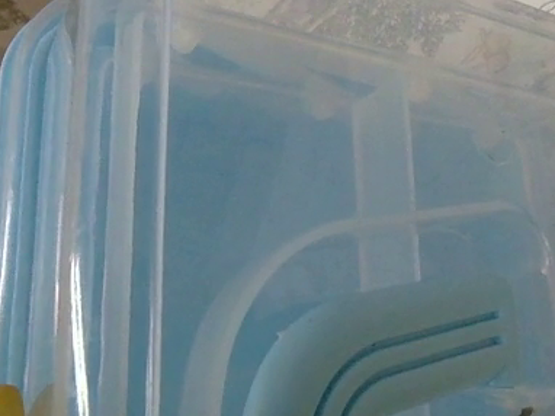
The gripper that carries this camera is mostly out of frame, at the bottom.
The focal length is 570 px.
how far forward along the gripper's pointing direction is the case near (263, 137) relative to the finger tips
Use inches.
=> 0.7
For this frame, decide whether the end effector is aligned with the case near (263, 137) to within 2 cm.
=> no
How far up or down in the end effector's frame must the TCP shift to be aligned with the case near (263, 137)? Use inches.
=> up 1.6
